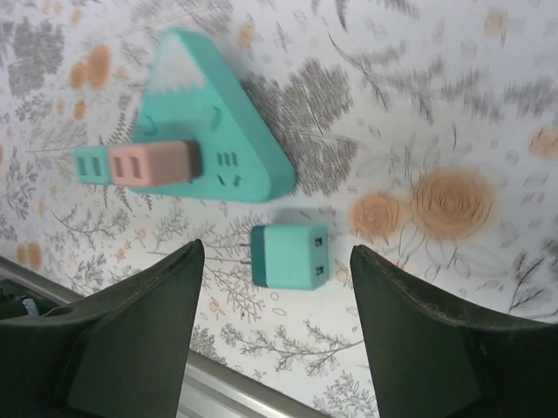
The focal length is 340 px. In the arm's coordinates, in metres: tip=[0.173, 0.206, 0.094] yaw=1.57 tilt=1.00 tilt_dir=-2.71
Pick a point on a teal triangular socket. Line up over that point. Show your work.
Teal triangular socket: at (254, 165)
Where the gripper would land: (348, 238)
Offset right in the image ≈ -0.048 m
Offset up in the image ≈ 0.046 m
Image right, in the arm's axes = (cos(yaw), sin(yaw)) = (cos(1.57), sin(1.57)) = (0.001, 1.000)
Image up, in the arm's axes = (-sin(yaw), cos(yaw)) = (-1.000, 0.001)
Move = offset right × image right + offset up × image up = -0.048 × (0.001, 1.000) + 0.046 × (-1.000, 0.001) = (-0.046, -0.048) m
Target = tip + move = (0.173, 0.206) + (-0.046, -0.048) = (0.127, 0.158) m
Length of the move = √((-0.046)² + (-0.048)²) = 0.066 m
Lined up already (within 0.02 m)? 0.066 ≥ 0.02, so no
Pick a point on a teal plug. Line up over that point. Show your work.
Teal plug: at (91, 164)
Where the gripper would land: (348, 238)
Offset right in the image ≈ -0.149 m
Offset up in the image ≈ 0.049 m
Image right, in the arm's axes = (cos(yaw), sin(yaw)) = (cos(1.57), sin(1.57)) = (0.001, 1.000)
Image up, in the arm's axes = (-sin(yaw), cos(yaw)) = (-1.000, 0.001)
Move = offset right × image right + offset up × image up = -0.149 × (0.001, 1.000) + 0.049 × (-1.000, 0.001) = (-0.049, -0.149) m
Target = tip + move = (0.173, 0.206) + (-0.049, -0.149) = (0.124, 0.057) m
Length of the move = √((-0.049)² + (-0.149)²) = 0.157 m
Lined up already (within 0.02 m)? 0.157 ≥ 0.02, so no
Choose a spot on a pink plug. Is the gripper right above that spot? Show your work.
Pink plug: at (152, 163)
Where the gripper would land: (348, 238)
Offset right in the image ≈ -0.090 m
Offset up in the image ≈ 0.046 m
Image right, in the arm's axes = (cos(yaw), sin(yaw)) = (cos(1.57), sin(1.57)) = (0.001, 1.000)
Image up, in the arm's axes = (-sin(yaw), cos(yaw)) = (-1.000, 0.001)
Move = offset right × image right + offset up × image up = -0.090 × (0.001, 1.000) + 0.046 × (-1.000, 0.001) = (-0.046, -0.090) m
Target = tip + move = (0.173, 0.206) + (-0.046, -0.090) = (0.127, 0.116) m
Length of the move = √((-0.046)² + (-0.090)²) = 0.101 m
Lined up (within 0.02 m)? 0.101 ≥ 0.02, so no
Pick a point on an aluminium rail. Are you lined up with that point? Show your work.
Aluminium rail: at (218, 382)
Where the gripper would land: (348, 238)
Offset right in the image ≈ -0.114 m
Offset up in the image ≈ -0.124 m
Image right, in the arm's axes = (cos(yaw), sin(yaw)) = (cos(1.57), sin(1.57)) = (0.001, 1.000)
Image up, in the arm's axes = (-sin(yaw), cos(yaw)) = (-1.000, 0.001)
Move = offset right × image right + offset up × image up = -0.114 × (0.001, 1.000) + (-0.124) × (-1.000, 0.001) = (0.124, -0.114) m
Target = tip + move = (0.173, 0.206) + (0.124, -0.114) = (0.297, 0.092) m
Length of the move = √(0.124² + (-0.114)²) = 0.168 m
Lined up (within 0.02 m)? 0.168 ≥ 0.02, so no
